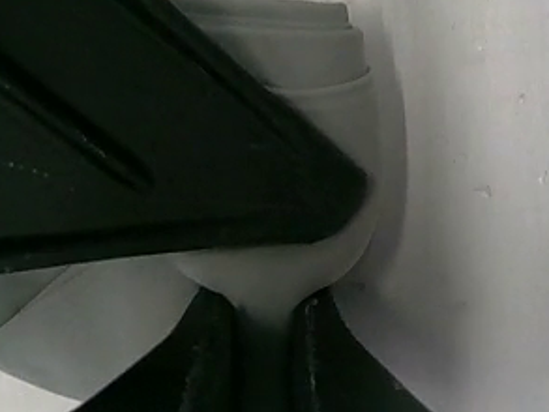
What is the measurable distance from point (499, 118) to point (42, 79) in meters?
0.080

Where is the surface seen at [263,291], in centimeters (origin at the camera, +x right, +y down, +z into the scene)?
(-0.2, 1.4, 12.6)

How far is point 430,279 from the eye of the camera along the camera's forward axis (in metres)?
0.145

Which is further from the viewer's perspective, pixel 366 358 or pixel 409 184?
pixel 409 184

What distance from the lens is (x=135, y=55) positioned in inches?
4.16

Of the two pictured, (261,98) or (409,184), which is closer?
(261,98)

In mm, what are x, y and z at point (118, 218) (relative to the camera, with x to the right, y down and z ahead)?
(-24, 2, 114)

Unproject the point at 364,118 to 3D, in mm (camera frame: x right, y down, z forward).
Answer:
(17, -16, 135)

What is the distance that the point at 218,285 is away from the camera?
129 mm

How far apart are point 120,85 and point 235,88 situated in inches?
0.69

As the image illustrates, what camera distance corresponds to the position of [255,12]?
133 millimetres

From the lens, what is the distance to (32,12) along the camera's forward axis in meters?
0.100

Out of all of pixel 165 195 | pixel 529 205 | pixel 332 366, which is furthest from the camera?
pixel 529 205

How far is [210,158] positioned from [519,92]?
0.059 meters

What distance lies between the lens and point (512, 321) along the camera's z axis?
143 mm

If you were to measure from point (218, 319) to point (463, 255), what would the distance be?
0.054 metres

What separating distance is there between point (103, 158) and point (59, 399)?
0.090 m

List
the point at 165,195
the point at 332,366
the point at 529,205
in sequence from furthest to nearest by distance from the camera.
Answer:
the point at 529,205, the point at 165,195, the point at 332,366

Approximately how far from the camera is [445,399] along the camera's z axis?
0.152 meters

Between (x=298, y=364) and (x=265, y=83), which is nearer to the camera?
(x=298, y=364)

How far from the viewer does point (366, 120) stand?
13.5 centimetres

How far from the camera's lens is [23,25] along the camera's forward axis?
100mm
